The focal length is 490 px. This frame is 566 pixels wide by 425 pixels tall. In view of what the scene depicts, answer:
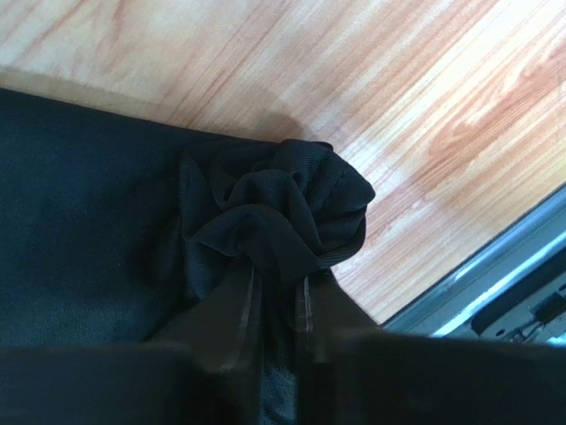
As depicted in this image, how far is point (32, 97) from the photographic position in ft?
0.362

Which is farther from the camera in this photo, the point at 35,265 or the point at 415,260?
the point at 415,260

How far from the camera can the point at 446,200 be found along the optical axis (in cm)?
19.2

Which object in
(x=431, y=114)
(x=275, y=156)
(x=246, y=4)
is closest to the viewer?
(x=246, y=4)

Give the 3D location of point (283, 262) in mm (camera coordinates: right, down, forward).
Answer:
(0, 12, 119)

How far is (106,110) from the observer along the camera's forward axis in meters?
0.120

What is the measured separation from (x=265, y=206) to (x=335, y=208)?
1.10 inches

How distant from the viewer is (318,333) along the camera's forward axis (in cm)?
8.1

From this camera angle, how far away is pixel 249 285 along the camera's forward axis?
107 millimetres

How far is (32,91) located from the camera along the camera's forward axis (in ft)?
0.363

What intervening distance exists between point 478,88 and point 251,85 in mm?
79

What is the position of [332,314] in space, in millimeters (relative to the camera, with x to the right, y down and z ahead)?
(9, 19, 90)

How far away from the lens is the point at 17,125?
0.113 meters

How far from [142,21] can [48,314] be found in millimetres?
93

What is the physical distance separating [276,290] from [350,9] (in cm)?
7.4

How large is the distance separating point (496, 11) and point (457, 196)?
7.4 centimetres

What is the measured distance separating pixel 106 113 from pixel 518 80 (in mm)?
132

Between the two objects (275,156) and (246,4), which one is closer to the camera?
(246,4)

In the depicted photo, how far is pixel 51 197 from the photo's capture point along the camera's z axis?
12.8 cm

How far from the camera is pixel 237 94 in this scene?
13.0cm

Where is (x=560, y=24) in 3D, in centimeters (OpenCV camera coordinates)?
(8.8, -6.0, 15.3)

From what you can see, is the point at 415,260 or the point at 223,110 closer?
the point at 223,110

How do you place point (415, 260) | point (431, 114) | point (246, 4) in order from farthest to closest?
point (415, 260)
point (431, 114)
point (246, 4)
